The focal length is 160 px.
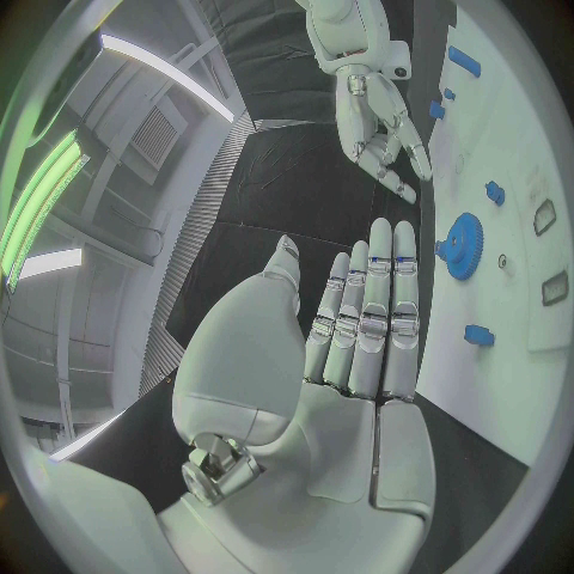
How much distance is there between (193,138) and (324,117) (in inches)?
58.59

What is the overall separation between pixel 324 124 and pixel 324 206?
0.639 metres

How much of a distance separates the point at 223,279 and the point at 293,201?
557 millimetres

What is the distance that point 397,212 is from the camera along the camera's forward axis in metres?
0.655

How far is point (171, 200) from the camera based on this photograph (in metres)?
1.335

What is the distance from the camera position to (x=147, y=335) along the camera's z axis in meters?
1.213

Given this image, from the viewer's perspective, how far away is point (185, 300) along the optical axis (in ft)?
3.279

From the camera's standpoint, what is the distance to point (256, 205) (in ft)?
3.174

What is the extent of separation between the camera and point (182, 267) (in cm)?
118.2

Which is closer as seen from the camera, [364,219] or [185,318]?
[364,219]

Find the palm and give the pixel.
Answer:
(315,396)

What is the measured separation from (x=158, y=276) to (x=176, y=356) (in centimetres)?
70.8

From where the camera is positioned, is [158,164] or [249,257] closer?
[249,257]

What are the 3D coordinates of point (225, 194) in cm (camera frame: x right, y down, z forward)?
(-50.5, -59.0, 111.9)

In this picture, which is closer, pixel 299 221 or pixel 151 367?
pixel 299 221

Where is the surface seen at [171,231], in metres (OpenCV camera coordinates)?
(-1.179, -0.458, 1.315)

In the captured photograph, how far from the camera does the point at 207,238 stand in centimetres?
107.8

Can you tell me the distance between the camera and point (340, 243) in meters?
0.739
